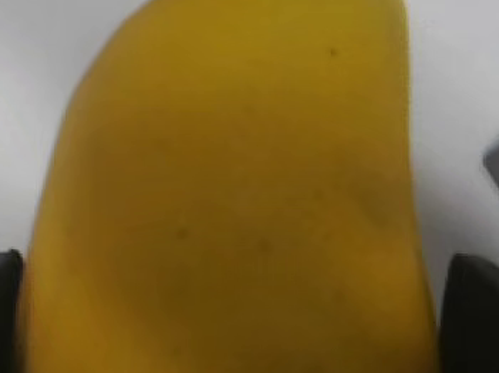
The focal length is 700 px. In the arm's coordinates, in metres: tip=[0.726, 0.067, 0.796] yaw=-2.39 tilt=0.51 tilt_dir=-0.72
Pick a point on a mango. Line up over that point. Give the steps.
Mango: at (190, 343)
Spot straight below the gripper: (229, 304)
Offset right in the picture ≈ -0.003 m
Offset up in the picture ≈ 0.000 m
Picture right, in the arm's axes = (cos(yaw), sin(yaw)) = (cos(-2.39), sin(-2.39)) = (-0.731, -0.683)
Picture up, in the arm's axes = (-sin(yaw), cos(yaw)) = (0.683, -0.731)
Move = offset right * picture right + offset up * picture up = -0.003 * (-0.731, -0.683) + 0.000 * (0.683, -0.731) = (0.002, 0.002) m
New position = tip + move = (0.726, 0.067) + (0.002, 0.002) = (0.728, 0.069) m
Length of the move = sqrt(0.002^2 + 0.002^2) = 0.003 m
Lined up to begin with (within 0.02 m)? 0.003 < 0.02, so yes
